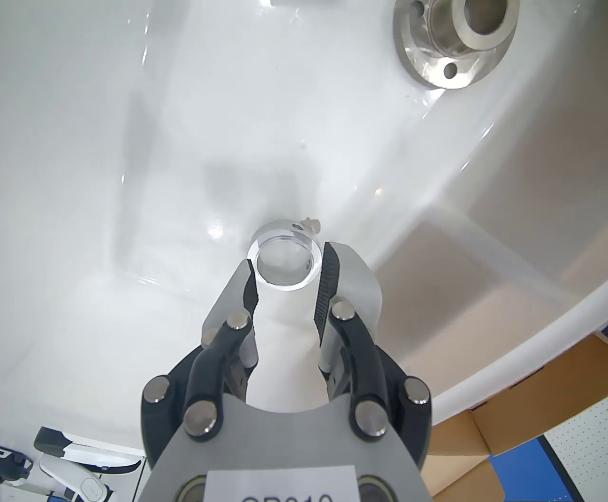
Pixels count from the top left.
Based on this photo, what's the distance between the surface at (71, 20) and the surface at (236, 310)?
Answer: 16.5 cm
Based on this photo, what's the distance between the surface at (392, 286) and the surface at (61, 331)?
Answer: 30.1 cm
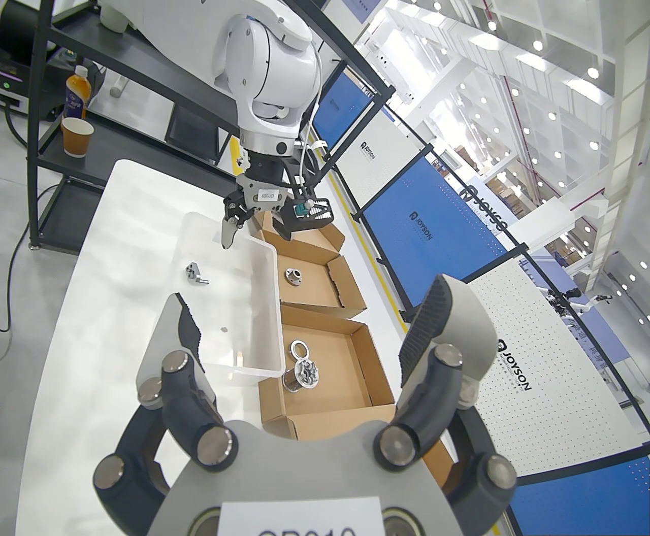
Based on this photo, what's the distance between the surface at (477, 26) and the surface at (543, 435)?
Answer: 599.0 cm
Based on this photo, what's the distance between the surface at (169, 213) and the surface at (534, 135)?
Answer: 642.7 cm
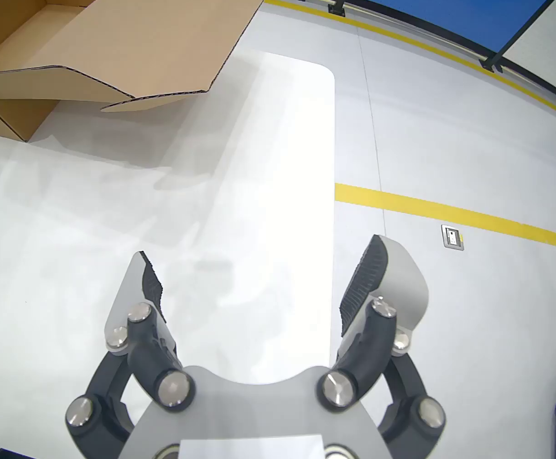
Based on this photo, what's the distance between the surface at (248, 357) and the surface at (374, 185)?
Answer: 90.1 cm
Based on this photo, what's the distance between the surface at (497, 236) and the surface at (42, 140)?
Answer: 154.7 cm
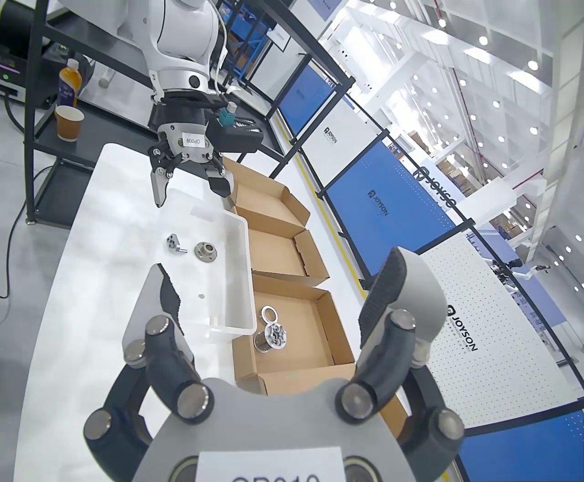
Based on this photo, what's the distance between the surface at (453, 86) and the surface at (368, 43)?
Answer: 224.1 cm
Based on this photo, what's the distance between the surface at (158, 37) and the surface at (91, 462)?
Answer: 50.9 cm
